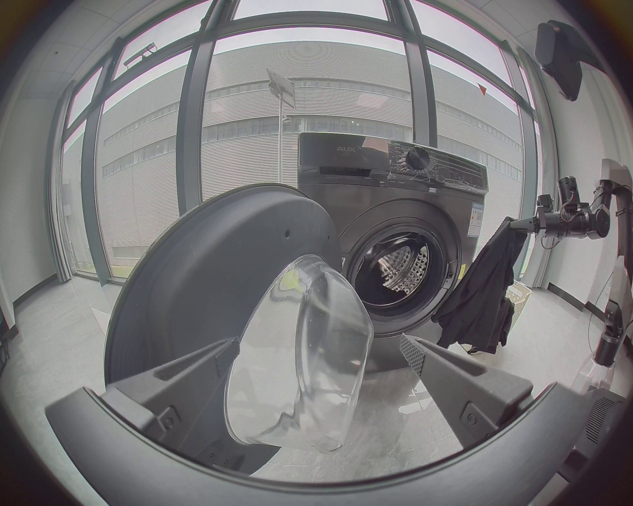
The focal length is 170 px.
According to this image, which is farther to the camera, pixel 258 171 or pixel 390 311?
pixel 258 171

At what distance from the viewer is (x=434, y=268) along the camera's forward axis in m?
0.496

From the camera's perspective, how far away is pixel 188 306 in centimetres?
8.2

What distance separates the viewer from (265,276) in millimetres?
148

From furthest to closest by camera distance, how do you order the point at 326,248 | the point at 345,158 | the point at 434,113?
the point at 434,113
the point at 345,158
the point at 326,248

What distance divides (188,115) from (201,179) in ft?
1.396

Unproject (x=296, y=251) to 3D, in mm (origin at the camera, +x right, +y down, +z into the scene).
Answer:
(-22, -1, 197)

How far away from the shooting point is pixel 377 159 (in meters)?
0.361

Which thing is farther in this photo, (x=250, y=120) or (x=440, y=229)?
(x=250, y=120)

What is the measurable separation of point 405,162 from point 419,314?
48.8cm

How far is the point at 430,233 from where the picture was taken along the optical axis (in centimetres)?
43.6

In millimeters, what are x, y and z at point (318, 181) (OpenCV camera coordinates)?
(7, -165, 381)

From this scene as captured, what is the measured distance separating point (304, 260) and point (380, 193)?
0.291m

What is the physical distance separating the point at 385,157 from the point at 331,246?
261 millimetres

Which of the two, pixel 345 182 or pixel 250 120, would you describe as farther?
pixel 250 120

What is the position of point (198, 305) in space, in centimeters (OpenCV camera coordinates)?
(-7.0, 3.2, 8.8)

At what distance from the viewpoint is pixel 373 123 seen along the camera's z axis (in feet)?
2.896

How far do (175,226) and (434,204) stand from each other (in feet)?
1.745

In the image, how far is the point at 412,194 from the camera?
1.288ft

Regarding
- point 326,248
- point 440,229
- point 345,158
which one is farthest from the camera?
point 440,229

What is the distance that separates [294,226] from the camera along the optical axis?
18.0 centimetres

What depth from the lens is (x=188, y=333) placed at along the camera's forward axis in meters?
0.081

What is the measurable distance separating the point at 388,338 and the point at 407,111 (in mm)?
1334
